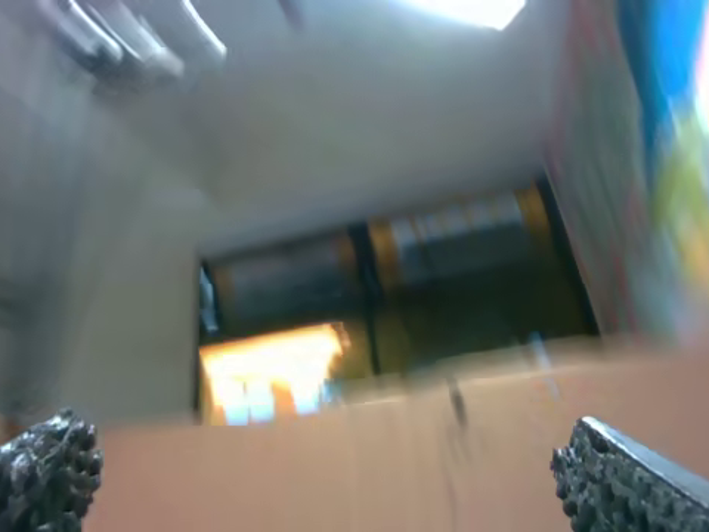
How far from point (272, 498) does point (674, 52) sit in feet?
5.22

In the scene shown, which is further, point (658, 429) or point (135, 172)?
point (135, 172)

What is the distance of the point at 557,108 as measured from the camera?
240.8 centimetres

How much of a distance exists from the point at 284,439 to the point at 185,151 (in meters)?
2.37

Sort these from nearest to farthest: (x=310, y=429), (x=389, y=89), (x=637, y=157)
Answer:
(x=310, y=429) < (x=637, y=157) < (x=389, y=89)

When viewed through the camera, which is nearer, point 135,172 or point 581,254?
point 581,254

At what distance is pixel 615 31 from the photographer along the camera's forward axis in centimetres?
170.7

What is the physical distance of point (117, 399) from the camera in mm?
3211

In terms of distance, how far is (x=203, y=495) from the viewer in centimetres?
102.2

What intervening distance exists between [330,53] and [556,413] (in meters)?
2.15

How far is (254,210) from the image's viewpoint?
3375 mm

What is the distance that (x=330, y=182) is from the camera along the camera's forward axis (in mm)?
3213

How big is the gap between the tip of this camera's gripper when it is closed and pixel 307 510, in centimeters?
96.5

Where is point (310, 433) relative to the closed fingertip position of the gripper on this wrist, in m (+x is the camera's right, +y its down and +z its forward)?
(-0.088, 0.317, 0.908)

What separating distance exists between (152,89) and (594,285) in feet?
8.06

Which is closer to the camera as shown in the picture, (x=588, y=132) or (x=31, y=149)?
(x=588, y=132)

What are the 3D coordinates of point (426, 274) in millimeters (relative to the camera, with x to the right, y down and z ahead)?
(454, 51, 3084)

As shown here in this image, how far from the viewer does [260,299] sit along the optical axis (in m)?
3.36

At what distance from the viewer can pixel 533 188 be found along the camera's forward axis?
3107 mm

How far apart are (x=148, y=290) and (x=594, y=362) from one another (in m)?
3.24

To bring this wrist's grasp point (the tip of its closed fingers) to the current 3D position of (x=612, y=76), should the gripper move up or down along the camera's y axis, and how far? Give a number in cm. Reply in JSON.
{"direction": "up", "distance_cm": 72.9}

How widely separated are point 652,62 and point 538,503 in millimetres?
1376

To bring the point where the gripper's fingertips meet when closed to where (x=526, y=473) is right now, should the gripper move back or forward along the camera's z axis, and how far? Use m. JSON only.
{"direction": "forward", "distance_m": 0.762}

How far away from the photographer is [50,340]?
139.68 inches

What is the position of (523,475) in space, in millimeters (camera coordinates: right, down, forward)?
(299, 370, 857)

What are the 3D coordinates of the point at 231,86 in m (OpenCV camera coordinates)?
(-0.672, -0.977, 2.575)

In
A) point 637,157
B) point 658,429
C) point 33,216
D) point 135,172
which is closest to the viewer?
point 658,429
